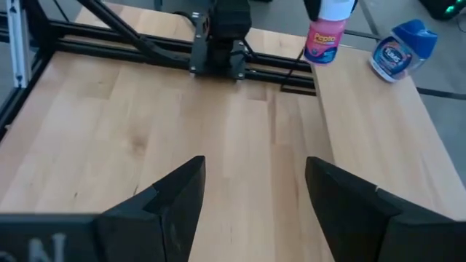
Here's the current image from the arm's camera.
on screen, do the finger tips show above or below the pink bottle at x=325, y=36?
below
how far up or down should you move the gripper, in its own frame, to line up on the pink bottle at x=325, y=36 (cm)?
up by 6.3 centimetres
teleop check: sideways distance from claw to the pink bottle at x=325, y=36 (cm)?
right by 9.4 centimetres
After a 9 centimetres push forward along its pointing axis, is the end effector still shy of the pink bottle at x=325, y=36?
yes
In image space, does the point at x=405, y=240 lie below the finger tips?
yes
